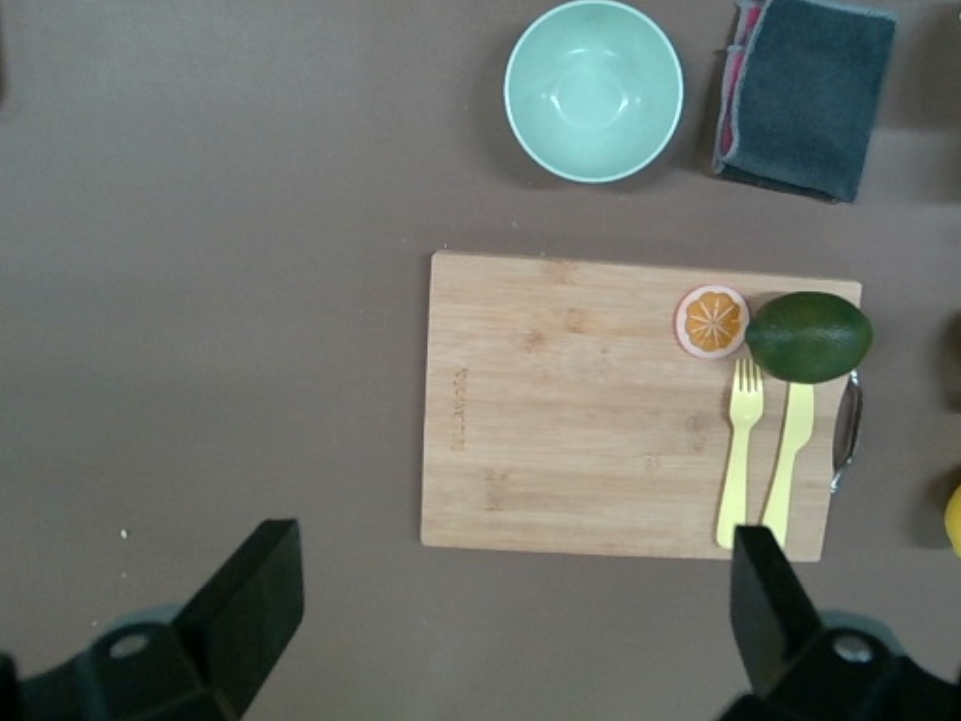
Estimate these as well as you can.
Which direction and how far sideways to align the fingertips with the cutting board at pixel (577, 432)? (in inches) Use a full sentence. -> Seen from the wrist camera, the cutting board is offset from the fingertips by 0.8 inches to the right.
Would moving the gripper 20 inches in its pointing direction leave it still before the orange slice? -> No.
Would moving the gripper 7 inches in its pointing direction leave it still before the cutting board? -> Yes.
what sideways move puts the gripper in line with the orange slice? (in inches) Use a full sentence. -> Taken left-right from the claw, the orange slice is located 4.8 inches to the right.
